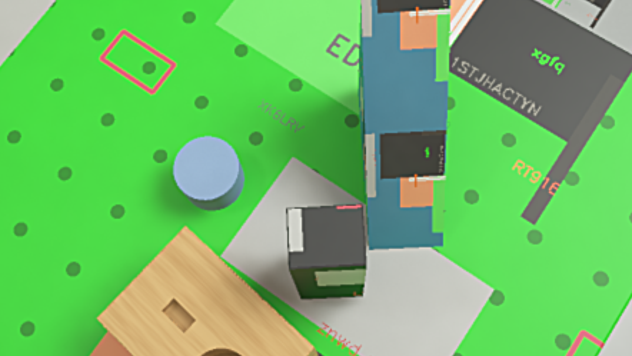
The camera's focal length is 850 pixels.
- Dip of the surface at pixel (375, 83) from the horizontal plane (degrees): 52
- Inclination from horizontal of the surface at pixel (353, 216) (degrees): 1
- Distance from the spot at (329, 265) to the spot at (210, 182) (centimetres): 12.5
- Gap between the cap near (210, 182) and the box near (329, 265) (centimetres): 4.9
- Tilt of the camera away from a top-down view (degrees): 15
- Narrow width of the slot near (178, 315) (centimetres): 0.9
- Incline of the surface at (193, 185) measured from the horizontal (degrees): 1
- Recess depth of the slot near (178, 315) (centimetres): 0.7
